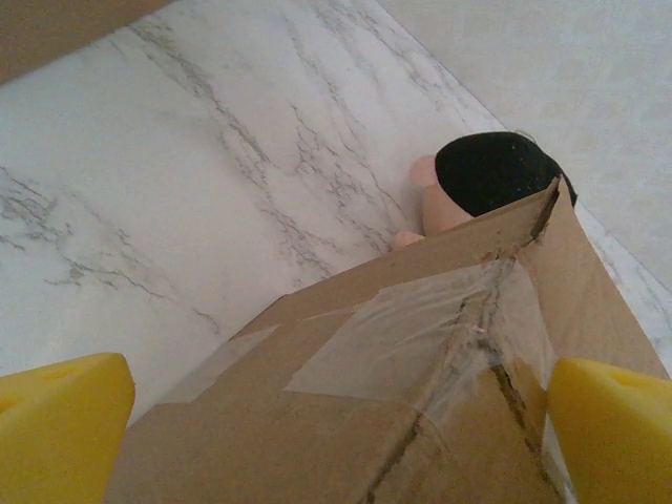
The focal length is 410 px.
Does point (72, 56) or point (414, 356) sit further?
point (72, 56)

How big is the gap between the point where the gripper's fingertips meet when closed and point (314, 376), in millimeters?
24

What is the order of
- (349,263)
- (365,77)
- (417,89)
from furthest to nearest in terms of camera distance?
(417,89) → (365,77) → (349,263)

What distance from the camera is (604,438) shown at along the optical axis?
76 mm

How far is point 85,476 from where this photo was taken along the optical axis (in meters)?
0.08

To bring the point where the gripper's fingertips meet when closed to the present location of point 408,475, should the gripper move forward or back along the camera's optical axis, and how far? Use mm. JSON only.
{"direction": "back", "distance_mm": 26}

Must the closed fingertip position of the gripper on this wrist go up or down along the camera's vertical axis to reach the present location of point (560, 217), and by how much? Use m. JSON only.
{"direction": "up", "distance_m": 0.039}

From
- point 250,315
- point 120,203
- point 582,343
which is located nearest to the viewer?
point 582,343

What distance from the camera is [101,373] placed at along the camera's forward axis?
0.277 feet

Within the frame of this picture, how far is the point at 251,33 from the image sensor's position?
0.947 ft

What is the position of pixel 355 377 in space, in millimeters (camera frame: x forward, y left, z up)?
(102, -5, -32)

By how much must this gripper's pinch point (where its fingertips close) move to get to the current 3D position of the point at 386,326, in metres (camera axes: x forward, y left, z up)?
(0.022, -0.014, 0.008)

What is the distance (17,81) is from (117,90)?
43mm

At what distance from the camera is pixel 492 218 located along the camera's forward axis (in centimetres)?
13.8

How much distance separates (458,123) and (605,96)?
14.8 cm

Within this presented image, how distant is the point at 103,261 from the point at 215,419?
104 millimetres

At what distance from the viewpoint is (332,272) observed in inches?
10.60

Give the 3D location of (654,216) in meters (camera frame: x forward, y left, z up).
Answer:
(0.519, -0.409, 0.043)

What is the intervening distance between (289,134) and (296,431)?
0.728ft

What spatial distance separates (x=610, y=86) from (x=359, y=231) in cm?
31.1

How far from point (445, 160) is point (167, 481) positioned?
0.852 feet

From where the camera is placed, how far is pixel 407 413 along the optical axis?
0.256ft

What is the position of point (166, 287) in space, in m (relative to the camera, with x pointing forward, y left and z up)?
(0.206, 0.085, -0.019)

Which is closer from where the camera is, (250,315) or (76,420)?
(76,420)

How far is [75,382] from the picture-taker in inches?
3.04

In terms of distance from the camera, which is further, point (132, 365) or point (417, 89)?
point (417, 89)

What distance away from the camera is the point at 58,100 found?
0.662 ft
